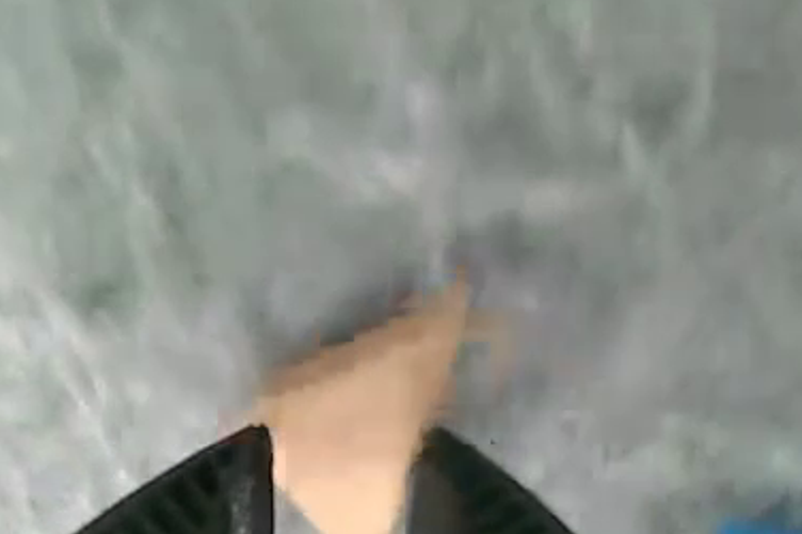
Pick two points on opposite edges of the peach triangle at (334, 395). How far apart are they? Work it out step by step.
True span ≈ 2.2 cm
Edge pixels: (277, 372), (424, 433)
Apparent span = sqrt((424 - 277)^2 + (433 - 372)^2) = 159 px
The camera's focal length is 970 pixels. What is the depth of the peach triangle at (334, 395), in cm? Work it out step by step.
Distance = focal length * true span / apparent span = 970 * 2.2 / 159 = 13.4 cm
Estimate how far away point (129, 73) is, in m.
0.121
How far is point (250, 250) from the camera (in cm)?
12.7
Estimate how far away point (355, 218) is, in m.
0.123
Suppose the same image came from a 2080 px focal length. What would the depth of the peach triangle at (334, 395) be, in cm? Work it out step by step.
Distance = focal length * true span / apparent span = 2080 * 2.2 / 159 = 28.8 cm
